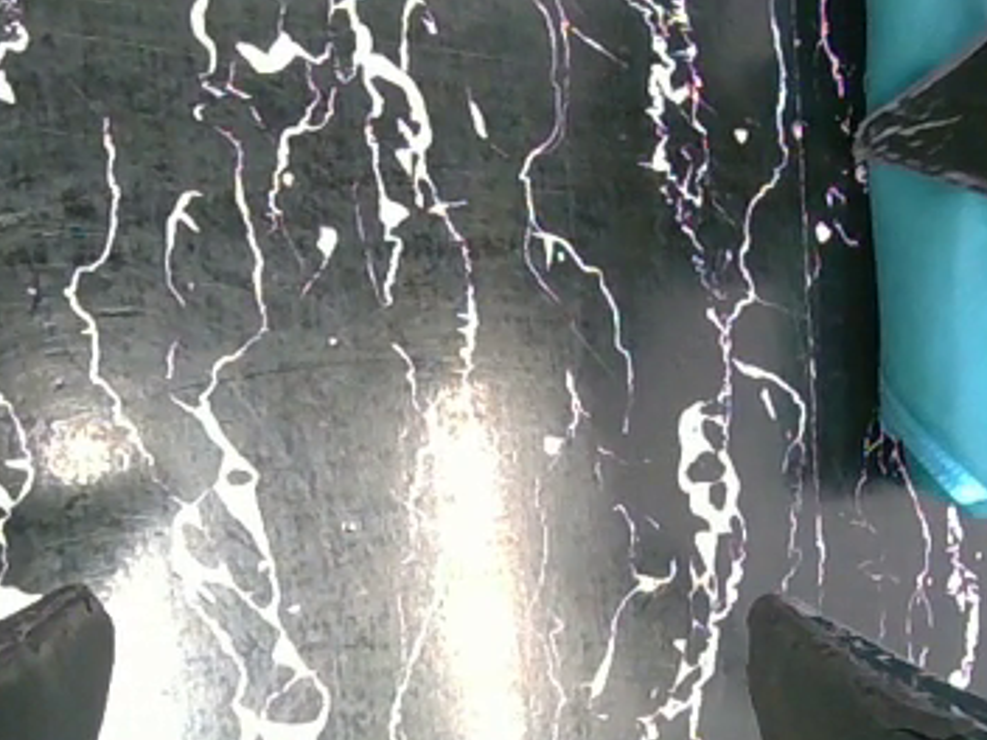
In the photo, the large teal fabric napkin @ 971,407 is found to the right of the gripper.
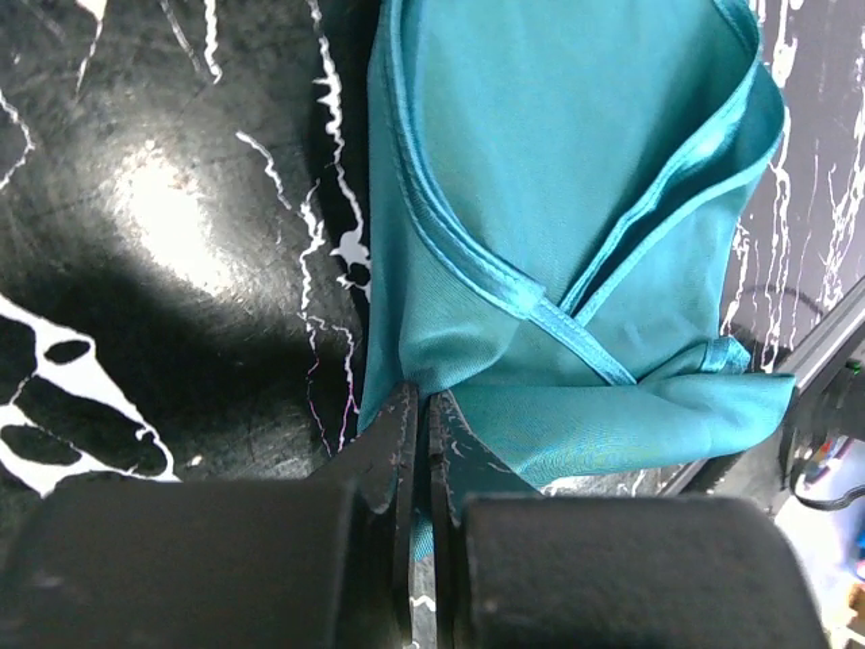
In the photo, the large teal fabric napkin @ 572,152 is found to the right of the gripper.
